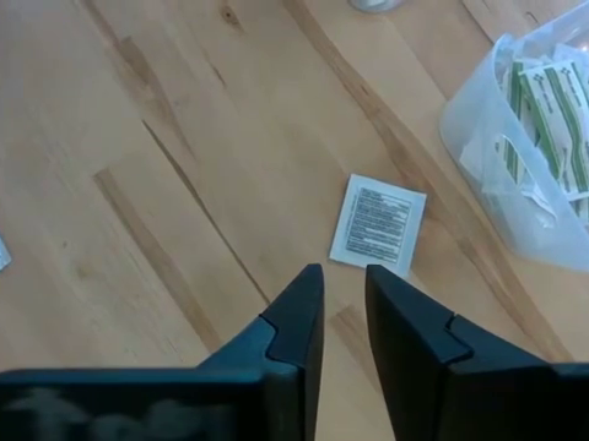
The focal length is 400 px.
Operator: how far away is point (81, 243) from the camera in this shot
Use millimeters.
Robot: Around 241 millimeters.
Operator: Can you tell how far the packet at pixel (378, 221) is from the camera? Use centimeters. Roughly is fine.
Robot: Around 25 centimeters.
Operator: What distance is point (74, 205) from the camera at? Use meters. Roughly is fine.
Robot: Around 0.24 meters.
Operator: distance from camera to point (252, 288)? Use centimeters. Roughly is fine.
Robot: Around 24 centimeters.
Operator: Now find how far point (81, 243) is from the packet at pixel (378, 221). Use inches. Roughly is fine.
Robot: Around 7 inches.
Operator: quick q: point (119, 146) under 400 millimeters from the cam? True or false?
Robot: True.
